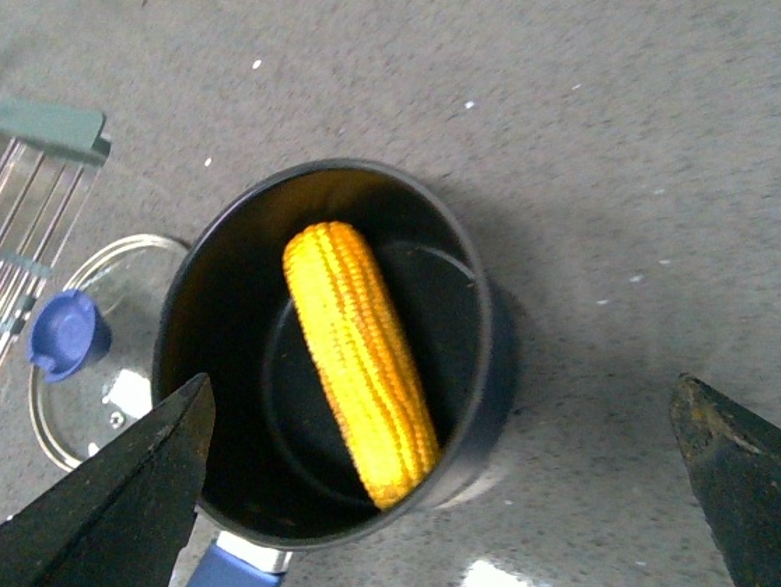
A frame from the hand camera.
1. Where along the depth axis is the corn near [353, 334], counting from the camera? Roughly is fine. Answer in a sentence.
I'd estimate 28 centimetres.
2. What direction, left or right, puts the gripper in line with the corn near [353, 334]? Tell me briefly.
My answer: left.
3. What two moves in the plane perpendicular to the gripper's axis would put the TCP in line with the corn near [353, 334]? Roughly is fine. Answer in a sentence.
It's 2 centimetres to the left and 10 centimetres down.
